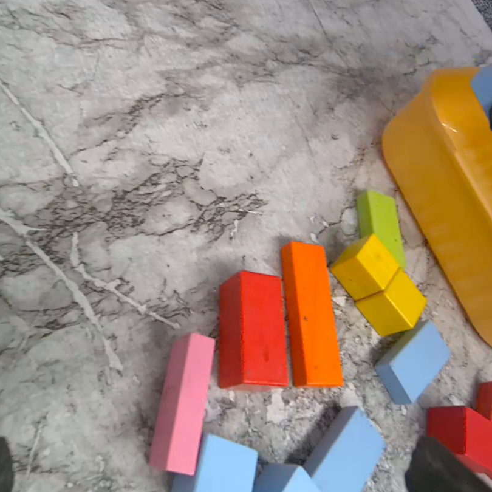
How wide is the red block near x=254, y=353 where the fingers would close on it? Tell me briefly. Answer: It measures about 1.4 inches.
